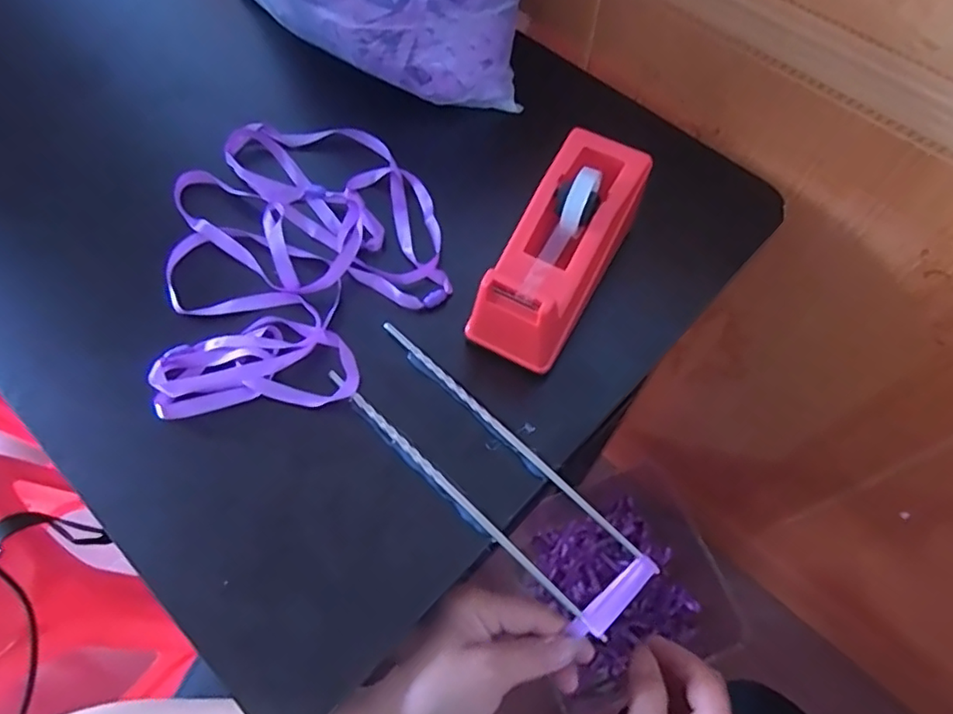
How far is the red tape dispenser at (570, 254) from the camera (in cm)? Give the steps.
Edge pixels: (621, 143), (501, 357)
Real size ≈ 16.0 cm
Size in pixels = √((621 − 501)² + (357 − 143)²) = 245 px
Focal length ≈ 610 px
Depth = focal length × real size / size in pixels = 610 × 16.0 / 245 = 39.8 cm
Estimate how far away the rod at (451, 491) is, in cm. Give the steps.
Edge pixels: (351, 396), (575, 616)
Real size ≈ 18.6 cm
Size in pixels = √((575 − 351)² + (616 − 396)²) = 314 px
Depth = focal length × real size / size in pixels = 610 × 18.6 / 314 = 36.1 cm
